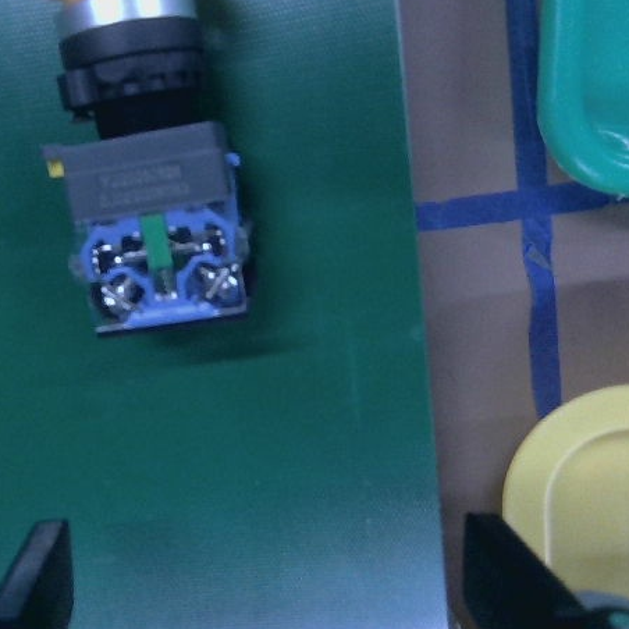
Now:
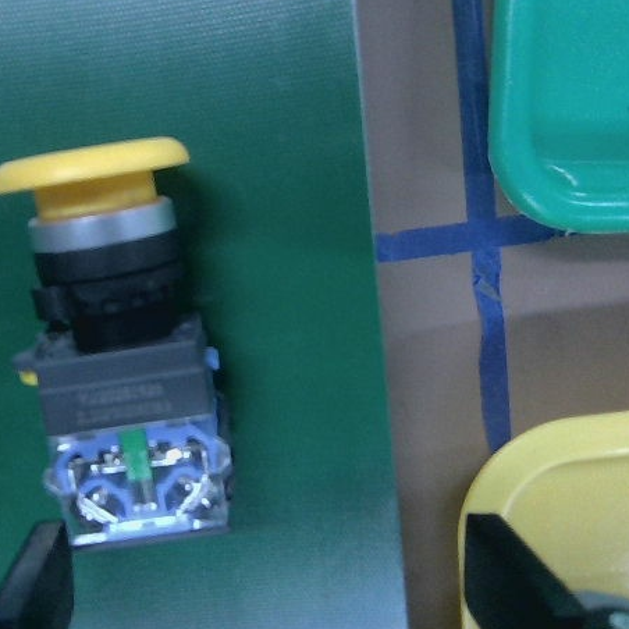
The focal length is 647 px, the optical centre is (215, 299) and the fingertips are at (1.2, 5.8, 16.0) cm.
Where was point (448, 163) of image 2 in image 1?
[498, 131]
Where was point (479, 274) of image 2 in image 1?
[529, 243]
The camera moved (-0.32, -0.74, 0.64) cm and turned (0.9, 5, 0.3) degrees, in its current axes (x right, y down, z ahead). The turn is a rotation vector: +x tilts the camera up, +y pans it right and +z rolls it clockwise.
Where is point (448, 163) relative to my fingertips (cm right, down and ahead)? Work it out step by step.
Same point in image 1: (498, 131)
Lens distortion: small
Corrected for the turn = (498, 131) rotated by (-0.9, -5, -0.3) degrees = (431, 146)
Shift in x = 431 - 448 = -17 px
Pixels from centre = 431 - 215 = 216 px
Depth = (focal length × move right - pixels from centre × move ahead) / shift = (647 × (-0.32) - 216 × 0.64) / (-17) = (-207.04 - 138.24) / (-17) = -345.28 / (-17) = 20.3 cm
Right of the camera = (x - centre x) × depth / focal length = (448 - 215) × 20.3 / 647 = 7.3 cm
Down from the camera = (y - centre y) × depth / focal length = (163 - 299) × 20.3 / 647 = -4.3 cm
Offset = (right, down, depth) - fingertips = (7.3, -4.3, 20.3) - (1.2, 5.8, 16.0) = (6.1, -10.1, 4.3) cm
Is that point where the fingertips would close? no
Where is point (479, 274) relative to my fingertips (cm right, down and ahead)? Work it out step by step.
Same point in image 1: (529, 243)
Lens distortion: small
Corrected for the turn = (529, 243) rotated by (-0.9, -5, -0.3) degrees = (461, 254)
Shift in y = 254 - 274 = -20 px
Pixels from centre = 254 - 299 = -45 px
Depth = (focal length × move down - pixels from centre × move ahead) / shift = (647 × (-0.74) - (-45) × 0.64) / (-20) = (-478.78 - (-28.8)) / (-20) = -449.98 / (-20) = 22.5 cm
Right of the camera = (x - centre x) × depth / focal length = (479 - 215) × 22.5 / 647 = 9.2 cm
Down from the camera = (y - centre y) × depth / focal length = (274 - 299) × 22.5 / 647 = -0.9 cm
Offset = (right, down, depth) - fingertips = (9.2, -0.9, 22.5) - (1.2, 5.8, 16.0) = (8.0, -6.7, 6.5) cm
Is that point where the fingertips would close? no
